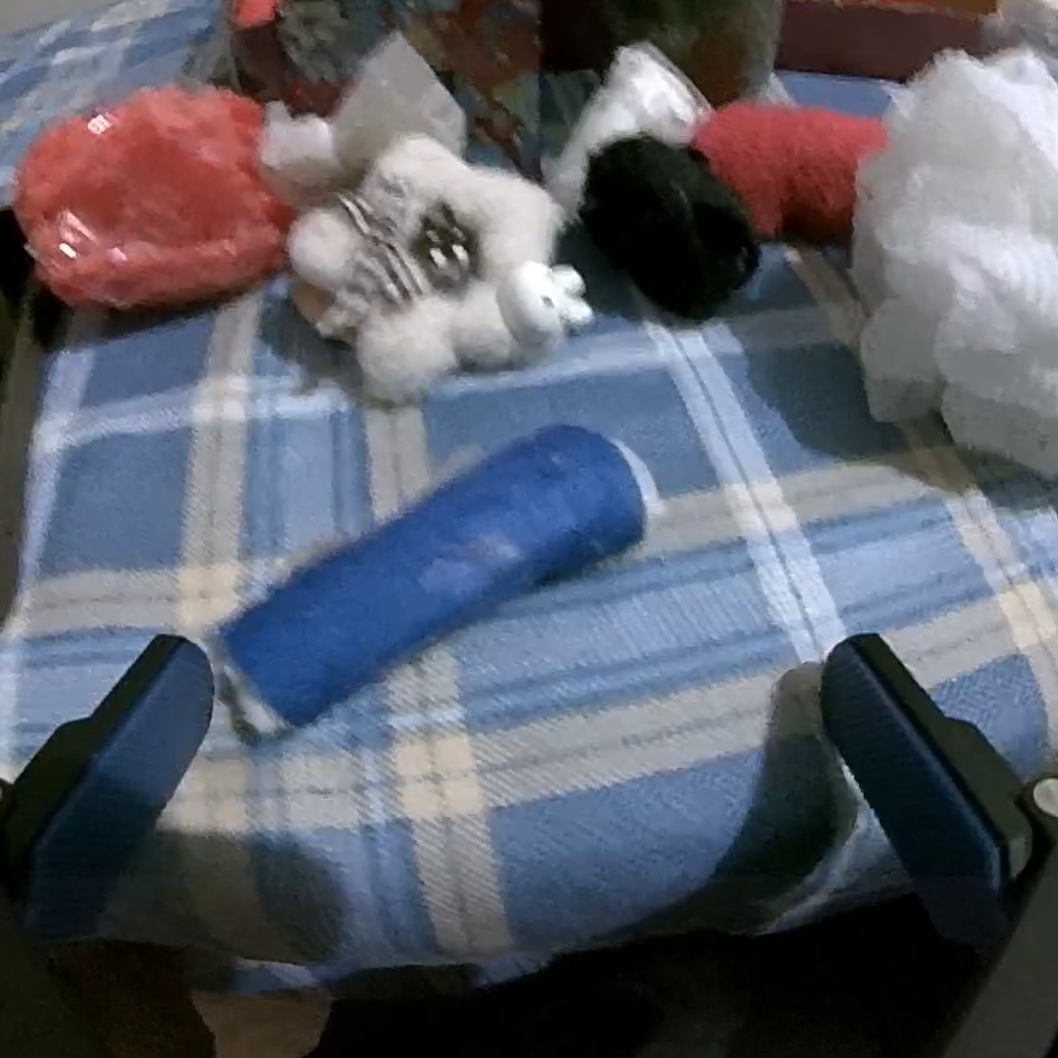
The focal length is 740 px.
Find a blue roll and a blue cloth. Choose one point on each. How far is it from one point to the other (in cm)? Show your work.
Blue roll: pixel (563, 499), depth ≈ 12.0 cm
Blue cloth: pixel (604, 760), depth ≈ 10.6 cm
Offset across the image ≈ 4.0 cm
Depth offset = 12.0 − 10.6 = 1.4 cm
Distance = √(offset across the image² + depth offset²) = √(4.0² + 1.4²) = 4.2 cm
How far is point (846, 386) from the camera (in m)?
0.158
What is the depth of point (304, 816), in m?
0.099
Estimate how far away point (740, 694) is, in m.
0.112
